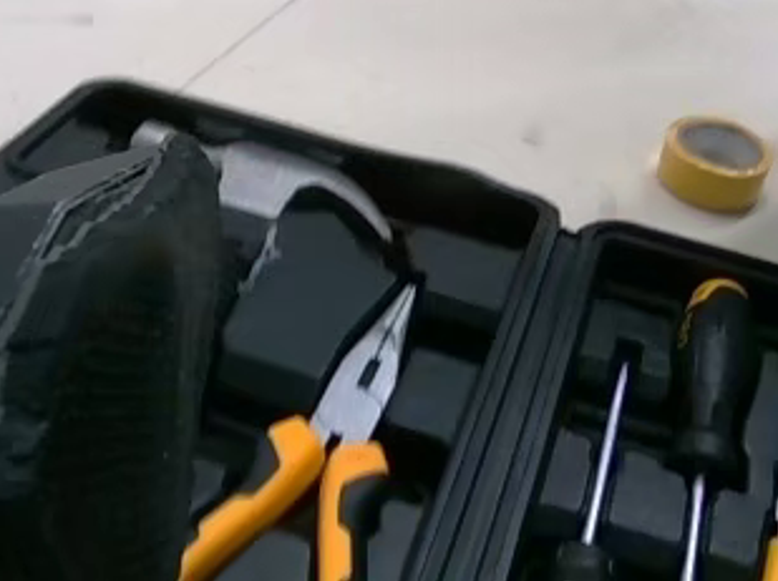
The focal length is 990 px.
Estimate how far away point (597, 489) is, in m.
0.265
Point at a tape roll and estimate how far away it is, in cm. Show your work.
Location: (716, 159)
Edges: (664, 152), (764, 177)
Apparent span = √((764 − 664)² + (177 − 152)²) = 103 px
True span ≈ 4.2 cm
Distance = focal length × true span ÷ apparent span = 990 × 4.2 ÷ 103 = 40.4 cm
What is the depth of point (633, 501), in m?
0.264
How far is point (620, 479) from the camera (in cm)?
27.1
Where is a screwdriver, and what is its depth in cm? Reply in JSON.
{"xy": [716, 358], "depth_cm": 30.0}
